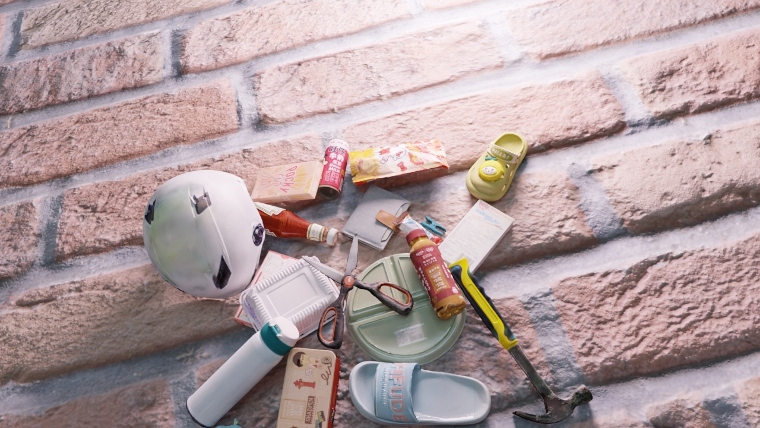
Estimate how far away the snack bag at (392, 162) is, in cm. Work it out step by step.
Edge pixels: (350, 169), (445, 151)
Real size ≈ 20.8 cm
Apparent size = sqrt((445 - 350)^2 + (169 - 151)^2) = 97 px
Focal length ≈ 540 px
Distance = focal length * real size / apparent size = 540 * 20.8 / 97 = 115.8 cm
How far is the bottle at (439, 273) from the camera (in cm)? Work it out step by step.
Edge pixels: (412, 229), (455, 315)
Real size ≈ 17.8 cm
Apparent size = sqrt((455 - 412)^2 + (315 - 229)^2) = 96 px
Distance = focal length * real size / apparent size = 540 * 17.8 / 96 = 100.1 cm
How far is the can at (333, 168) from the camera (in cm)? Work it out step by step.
Edge pixels: (339, 138), (328, 198)
Real size ≈ 13.4 cm
Apparent size = sqrt((339 - 328)^2 + (198 - 138)^2) = 61 px
Distance = focal length * real size / apparent size = 540 * 13.4 / 61 = 118.6 cm
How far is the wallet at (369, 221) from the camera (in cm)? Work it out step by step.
Edge pixels: (391, 192), (360, 243)
Real size ≈ 12.3 cm
Apparent size = sqrt((391 - 360)^2 + (243 - 192)^2) = 60 px
Distance = focal length * real size / apparent size = 540 * 12.3 / 60 = 110.7 cm
